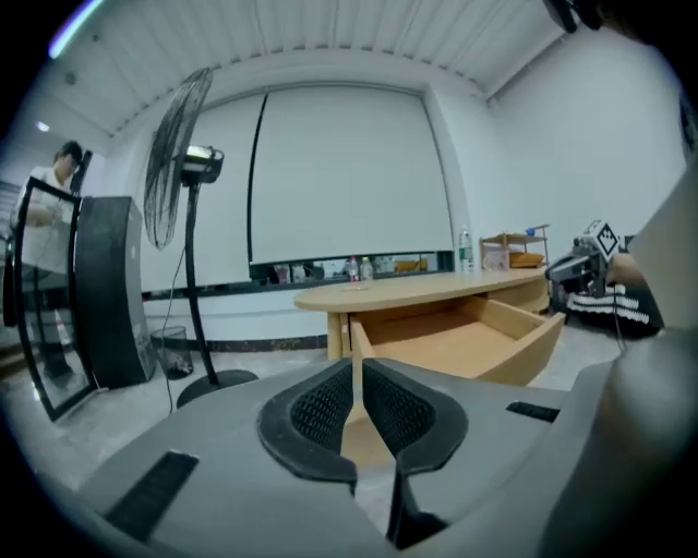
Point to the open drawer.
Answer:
(469, 343)

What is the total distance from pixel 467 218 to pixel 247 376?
1877 millimetres

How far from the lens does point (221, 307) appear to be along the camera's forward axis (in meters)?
0.978

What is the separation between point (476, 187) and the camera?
1.157 meters

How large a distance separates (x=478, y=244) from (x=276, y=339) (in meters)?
1.723

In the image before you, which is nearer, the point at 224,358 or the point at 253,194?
the point at 224,358

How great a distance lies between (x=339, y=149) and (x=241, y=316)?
1.505 metres

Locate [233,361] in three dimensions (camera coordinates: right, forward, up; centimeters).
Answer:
(-78.1, 87.5, -54.1)

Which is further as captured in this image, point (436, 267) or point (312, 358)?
point (436, 267)

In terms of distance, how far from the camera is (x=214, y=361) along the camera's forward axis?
845 mm

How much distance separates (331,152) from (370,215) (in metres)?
0.647

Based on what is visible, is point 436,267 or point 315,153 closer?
point 315,153

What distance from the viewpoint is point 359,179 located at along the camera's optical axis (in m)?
1.218

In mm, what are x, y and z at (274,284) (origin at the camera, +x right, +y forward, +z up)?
(-637, 1251, -50)

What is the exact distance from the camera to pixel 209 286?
1127 mm

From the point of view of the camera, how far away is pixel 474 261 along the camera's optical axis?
1183 millimetres

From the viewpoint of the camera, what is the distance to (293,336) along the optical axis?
3.410 ft

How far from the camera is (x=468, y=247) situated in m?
0.667
